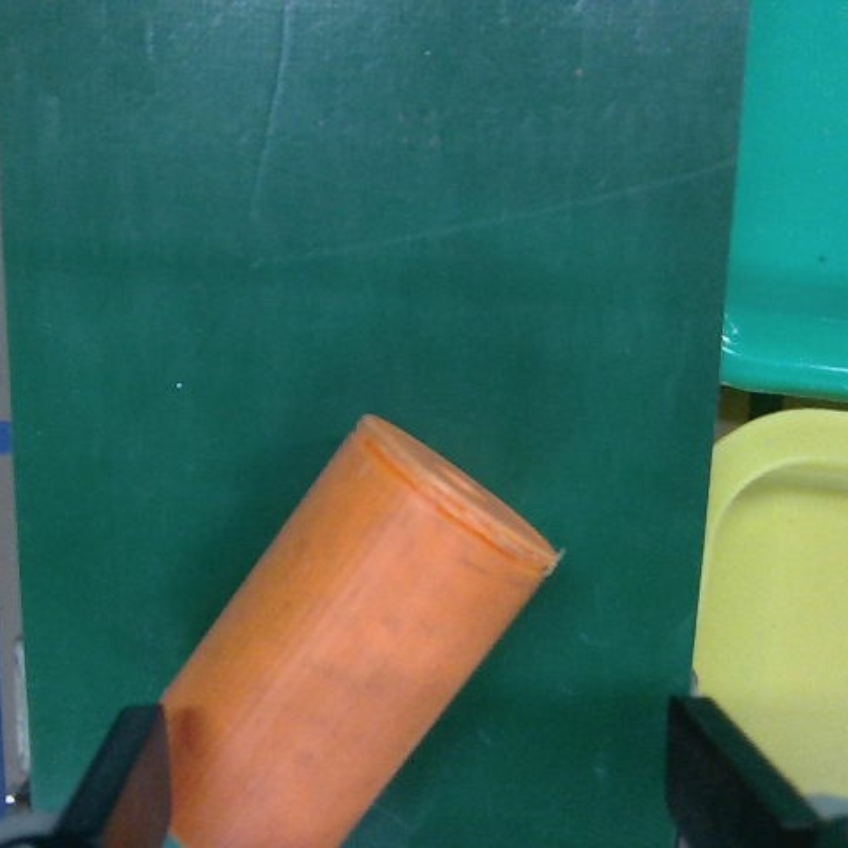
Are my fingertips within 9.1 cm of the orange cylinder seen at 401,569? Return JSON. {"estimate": true}
